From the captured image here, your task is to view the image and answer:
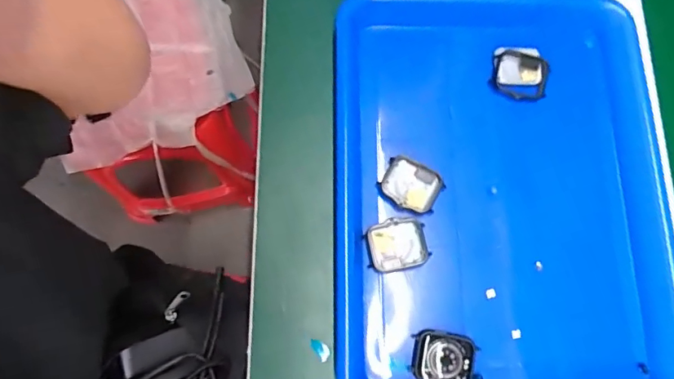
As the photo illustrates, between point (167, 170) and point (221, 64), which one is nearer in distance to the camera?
point (221, 64)

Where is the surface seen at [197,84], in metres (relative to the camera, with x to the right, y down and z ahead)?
(-0.217, -0.164, 0.732)

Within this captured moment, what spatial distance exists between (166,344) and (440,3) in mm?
389

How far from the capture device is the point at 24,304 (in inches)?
11.73

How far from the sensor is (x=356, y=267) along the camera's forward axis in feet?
1.168

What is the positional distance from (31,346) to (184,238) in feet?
2.485

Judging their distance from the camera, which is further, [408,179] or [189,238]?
[189,238]

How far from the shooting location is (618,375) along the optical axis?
34.5 cm

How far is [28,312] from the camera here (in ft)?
0.983

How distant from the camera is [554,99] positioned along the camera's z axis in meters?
0.389

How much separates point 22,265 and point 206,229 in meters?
0.772

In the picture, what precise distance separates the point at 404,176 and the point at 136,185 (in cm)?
82.2

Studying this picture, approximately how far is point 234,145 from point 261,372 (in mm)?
509

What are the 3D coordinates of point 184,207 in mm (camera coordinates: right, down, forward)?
(-319, 38, 978)

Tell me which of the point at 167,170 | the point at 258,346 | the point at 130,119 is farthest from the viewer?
the point at 167,170

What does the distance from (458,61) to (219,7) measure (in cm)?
47.4

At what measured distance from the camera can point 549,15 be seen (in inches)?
15.26

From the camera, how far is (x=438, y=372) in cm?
33.5

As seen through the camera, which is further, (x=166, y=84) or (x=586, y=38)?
(x=166, y=84)

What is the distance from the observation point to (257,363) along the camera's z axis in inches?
13.66

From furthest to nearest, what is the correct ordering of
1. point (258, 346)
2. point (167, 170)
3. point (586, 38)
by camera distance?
point (167, 170) → point (586, 38) → point (258, 346)

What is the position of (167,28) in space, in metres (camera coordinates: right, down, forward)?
(-0.268, -0.255, 0.741)

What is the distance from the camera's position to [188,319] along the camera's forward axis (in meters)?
0.455
